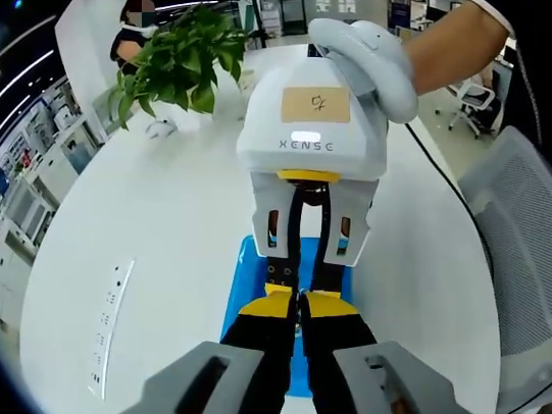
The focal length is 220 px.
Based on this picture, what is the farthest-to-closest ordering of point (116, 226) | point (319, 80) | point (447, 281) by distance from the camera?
point (116, 226) > point (447, 281) > point (319, 80)

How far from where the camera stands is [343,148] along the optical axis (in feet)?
0.227

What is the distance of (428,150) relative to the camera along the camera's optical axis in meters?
0.358

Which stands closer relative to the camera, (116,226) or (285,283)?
(285,283)

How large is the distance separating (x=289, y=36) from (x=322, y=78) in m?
6.225

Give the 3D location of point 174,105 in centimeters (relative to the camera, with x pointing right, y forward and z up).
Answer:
(-28.3, 49.6, 27.0)

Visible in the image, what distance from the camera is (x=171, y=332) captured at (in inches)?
9.10

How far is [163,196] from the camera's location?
402 mm

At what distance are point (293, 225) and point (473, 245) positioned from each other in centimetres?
29.5

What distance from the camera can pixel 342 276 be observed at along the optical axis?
0.144 metres

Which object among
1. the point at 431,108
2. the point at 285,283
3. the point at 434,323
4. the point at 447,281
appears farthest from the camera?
the point at 431,108

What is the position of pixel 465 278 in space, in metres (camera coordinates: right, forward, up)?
(0.254, 0.197, -0.105)

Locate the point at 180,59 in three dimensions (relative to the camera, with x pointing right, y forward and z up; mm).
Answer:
(-207, 336, 297)

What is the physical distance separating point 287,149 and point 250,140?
0.052 feet

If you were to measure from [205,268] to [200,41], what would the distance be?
0.433 meters

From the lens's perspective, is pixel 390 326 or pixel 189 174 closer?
pixel 390 326

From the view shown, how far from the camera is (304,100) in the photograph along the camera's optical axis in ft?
0.234

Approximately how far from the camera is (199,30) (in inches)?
14.81

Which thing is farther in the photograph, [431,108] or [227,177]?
[431,108]

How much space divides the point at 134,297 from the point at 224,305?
16.5cm

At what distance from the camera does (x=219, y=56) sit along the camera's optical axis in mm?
407

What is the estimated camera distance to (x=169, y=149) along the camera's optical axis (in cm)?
52.0

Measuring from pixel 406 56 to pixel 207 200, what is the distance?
0.363m
